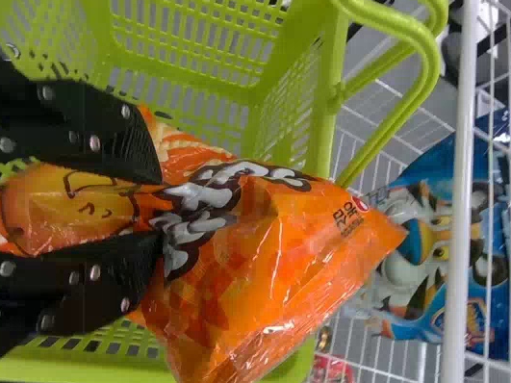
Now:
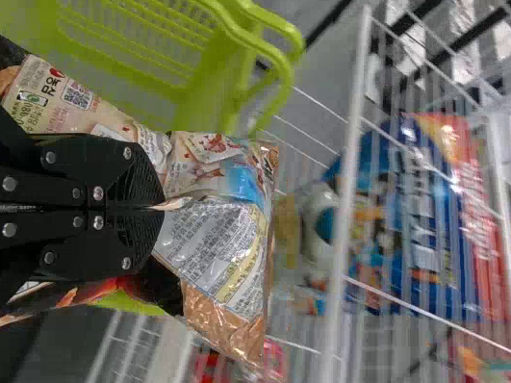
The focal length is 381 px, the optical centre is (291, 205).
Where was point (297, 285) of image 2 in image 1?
[375, 306]
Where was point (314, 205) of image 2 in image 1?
[394, 217]
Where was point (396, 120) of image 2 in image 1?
[497, 116]
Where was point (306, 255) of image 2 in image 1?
[387, 276]
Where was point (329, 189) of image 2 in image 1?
[412, 197]
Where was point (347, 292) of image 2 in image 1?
[436, 323]
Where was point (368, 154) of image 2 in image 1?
hidden
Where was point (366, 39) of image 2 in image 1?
[474, 23]
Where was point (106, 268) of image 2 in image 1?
on the gripper
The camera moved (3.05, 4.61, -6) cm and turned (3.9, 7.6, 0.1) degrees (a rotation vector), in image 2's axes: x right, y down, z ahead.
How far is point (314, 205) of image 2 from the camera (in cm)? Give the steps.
Match in image 1: (394, 217)
Lens distortion: small
Without the rotation = (394, 217) rotated by (-3.9, -7.6, -0.1) degrees = (342, 242)
Parallax in y = 242 - 205 = 37 px
Pixels from centre = 242 - 205 = 37 px
Depth = (focal length × move down - pixels from centre × move ahead) / parallax = (381 × 4.61 - 37 × (-6)) / 37 = (1756.41 - (-222)) / 37 = 1978.41 / 37 = 53.5 cm
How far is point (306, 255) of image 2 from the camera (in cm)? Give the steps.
Match in image 1: (387, 276)
Lens distortion: small
Without the rotation = (387, 276) rotated by (-3.9, -7.6, -0.1) degrees = (336, 301)
Parallax in y = 301 - 255 = 46 px
Pixels from centre = 301 - 205 = 96 px
Depth = (focal length × move down - pixels from centre × move ahead) / parallax = (381 × 4.61 - 96 × (-6)) / 46 = (1756.41 - (-576)) / 46 = 2332.41 / 46 = 50.7 cm
